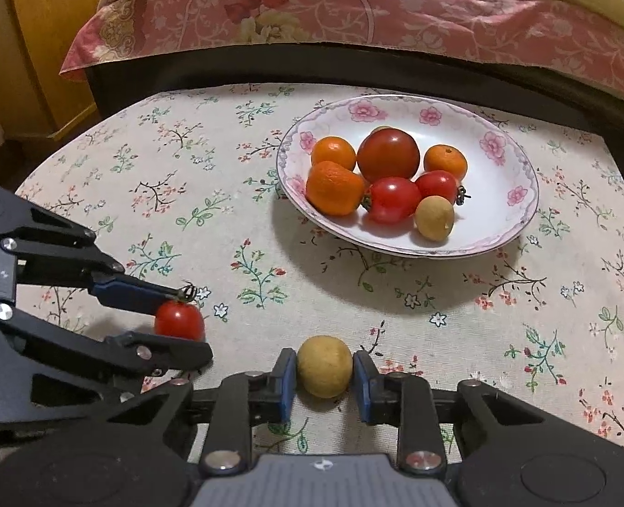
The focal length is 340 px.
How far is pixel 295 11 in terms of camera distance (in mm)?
308

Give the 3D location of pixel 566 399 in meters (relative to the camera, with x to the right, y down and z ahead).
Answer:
(0.138, 0.077, 0.135)

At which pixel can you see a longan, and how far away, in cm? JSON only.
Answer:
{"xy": [324, 365], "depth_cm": 13.4}

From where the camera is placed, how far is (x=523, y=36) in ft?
0.786

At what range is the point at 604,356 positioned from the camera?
144 millimetres

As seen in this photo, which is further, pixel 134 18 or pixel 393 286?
pixel 134 18

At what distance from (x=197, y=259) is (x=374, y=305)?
0.383ft

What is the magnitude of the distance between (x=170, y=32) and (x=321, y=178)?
358 mm

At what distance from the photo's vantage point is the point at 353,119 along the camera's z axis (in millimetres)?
275

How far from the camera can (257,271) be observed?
20.8cm

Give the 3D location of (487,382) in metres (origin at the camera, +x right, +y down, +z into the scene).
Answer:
(0.091, 0.066, 0.151)

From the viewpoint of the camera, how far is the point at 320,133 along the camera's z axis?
0.856ft

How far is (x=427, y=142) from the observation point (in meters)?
0.267

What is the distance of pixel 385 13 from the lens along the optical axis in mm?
282

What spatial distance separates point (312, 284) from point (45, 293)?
0.211m

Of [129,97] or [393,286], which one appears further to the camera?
[129,97]

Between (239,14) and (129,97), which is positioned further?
(129,97)

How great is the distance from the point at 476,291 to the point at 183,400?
16.8cm
